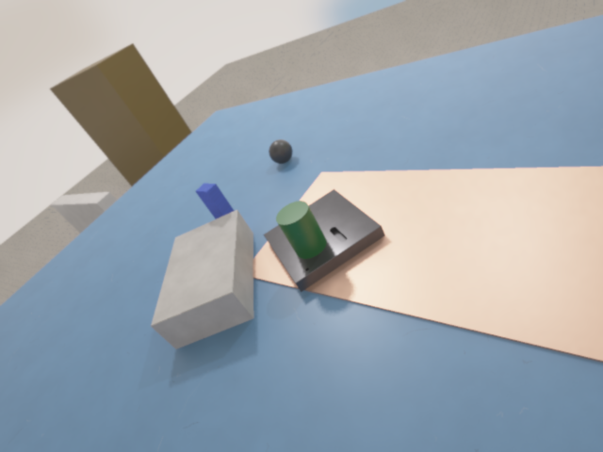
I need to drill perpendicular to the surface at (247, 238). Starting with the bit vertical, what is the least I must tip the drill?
roughly 90 deg
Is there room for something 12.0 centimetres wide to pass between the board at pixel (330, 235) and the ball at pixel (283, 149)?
yep
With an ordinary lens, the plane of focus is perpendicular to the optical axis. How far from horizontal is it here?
roughly 56 deg
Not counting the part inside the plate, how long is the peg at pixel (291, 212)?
roughly 5.4 centimetres
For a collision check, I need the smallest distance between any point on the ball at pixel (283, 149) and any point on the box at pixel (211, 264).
roughly 17.0 centimetres
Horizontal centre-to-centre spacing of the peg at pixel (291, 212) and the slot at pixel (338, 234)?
roughly 3.4 centimetres
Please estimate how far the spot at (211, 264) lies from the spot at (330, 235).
roughly 14.5 centimetres
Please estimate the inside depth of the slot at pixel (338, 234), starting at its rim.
roughly 0.7 centimetres
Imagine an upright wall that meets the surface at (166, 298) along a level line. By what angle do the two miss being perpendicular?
roughly 0 deg
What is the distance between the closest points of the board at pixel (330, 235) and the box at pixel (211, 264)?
roughly 2.4 centimetres
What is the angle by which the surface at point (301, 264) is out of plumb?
roughly 89 deg
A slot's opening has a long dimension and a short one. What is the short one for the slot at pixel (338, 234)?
roughly 0.9 centimetres
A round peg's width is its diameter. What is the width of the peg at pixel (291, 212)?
roughly 3.9 centimetres
